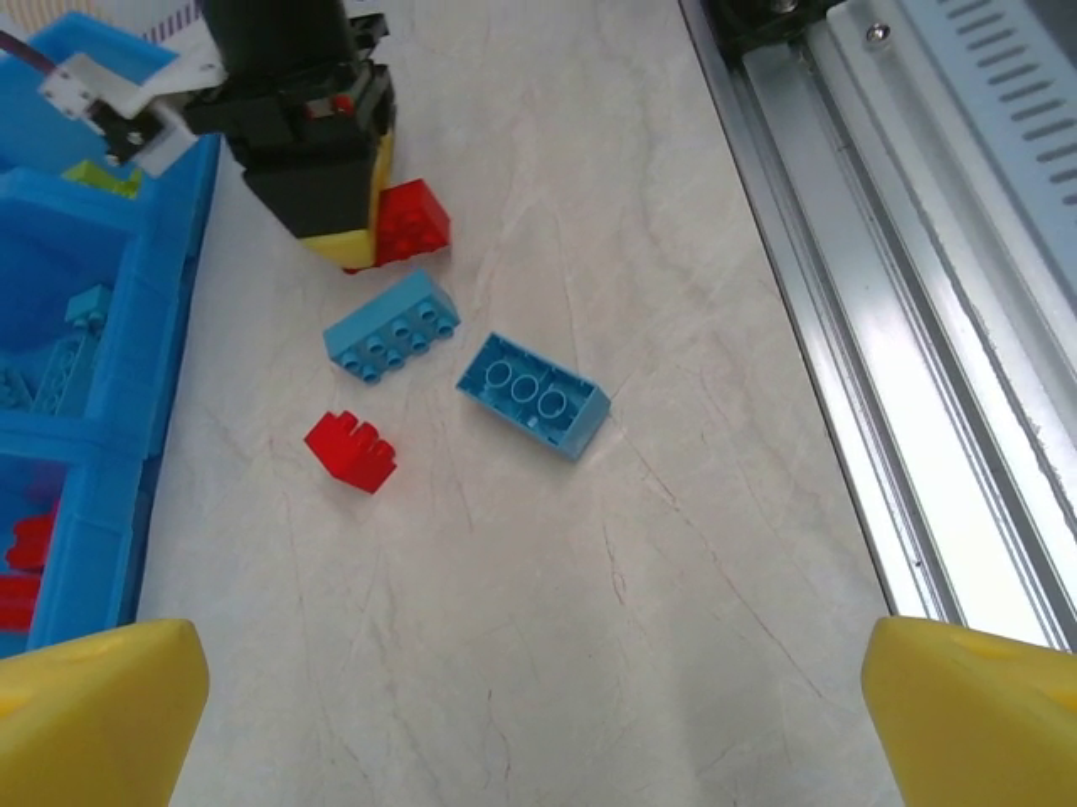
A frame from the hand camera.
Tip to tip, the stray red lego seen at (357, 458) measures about 0.042 meters.
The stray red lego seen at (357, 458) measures 0.029 meters across.
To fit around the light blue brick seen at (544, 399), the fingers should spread 0.031 meters.
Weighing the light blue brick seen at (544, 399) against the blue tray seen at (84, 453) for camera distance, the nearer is the light blue brick.
